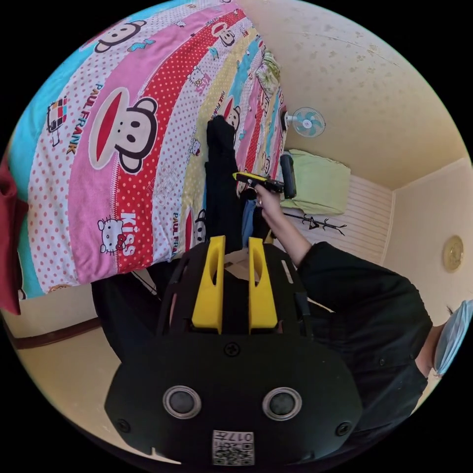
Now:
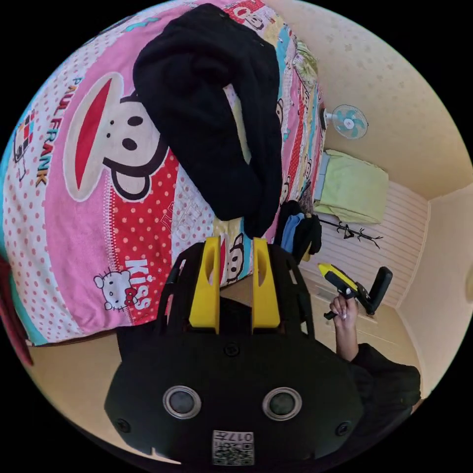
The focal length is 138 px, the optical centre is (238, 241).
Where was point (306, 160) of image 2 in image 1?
[264, 157]
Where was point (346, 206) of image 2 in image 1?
[309, 199]
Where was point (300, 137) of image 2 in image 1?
[256, 137]
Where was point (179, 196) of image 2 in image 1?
[159, 174]
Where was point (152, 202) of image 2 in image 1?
[142, 175]
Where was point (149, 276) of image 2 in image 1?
[135, 227]
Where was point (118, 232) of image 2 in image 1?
[119, 191]
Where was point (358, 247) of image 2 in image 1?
[324, 236]
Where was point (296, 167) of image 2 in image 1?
[253, 162]
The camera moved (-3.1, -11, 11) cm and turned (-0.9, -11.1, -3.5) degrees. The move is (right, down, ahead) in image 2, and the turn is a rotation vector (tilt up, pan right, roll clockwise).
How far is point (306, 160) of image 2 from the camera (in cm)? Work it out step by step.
Same point in image 1: (264, 157)
Lens distortion: too large to triangulate
Depth ≈ 72.8 cm
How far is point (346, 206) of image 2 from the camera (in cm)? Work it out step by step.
Same point in image 1: (309, 199)
Lens distortion: too large to triangulate
Depth ≈ 160.5 cm
